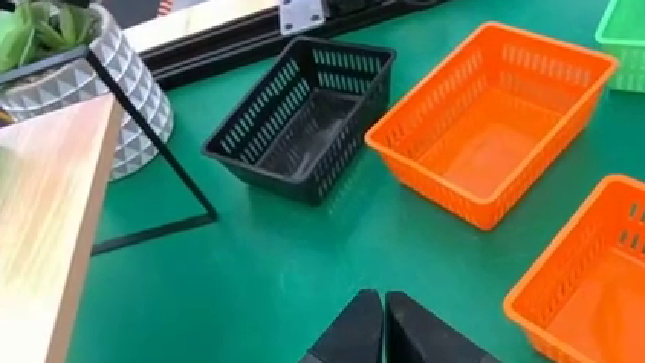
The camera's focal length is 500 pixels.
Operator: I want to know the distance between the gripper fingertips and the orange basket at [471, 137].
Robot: 33.3 centimeters
